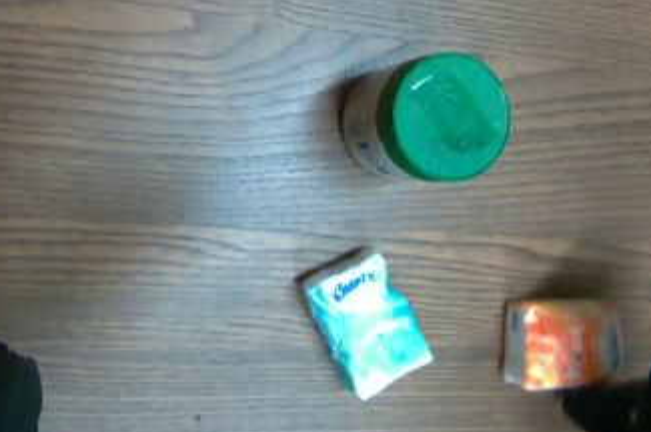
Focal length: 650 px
<question>How wide do my fingers need to spread to hold the orange packet near (561, 347)? Tell me briefly.</question>
<answer>It's about 53 millimeters across.</answer>
<question>the teal pouch near (361, 311) broader than 20 millimeters</question>
<answer>yes</answer>
<question>The orange packet near (561, 347) — how long is it? Tell me briefly.</question>
<answer>It's 77 millimeters long.</answer>
<question>how long is the thing, the teal pouch near (361, 311)
Tell me briefly.</question>
<answer>Around 76 millimeters long.</answer>
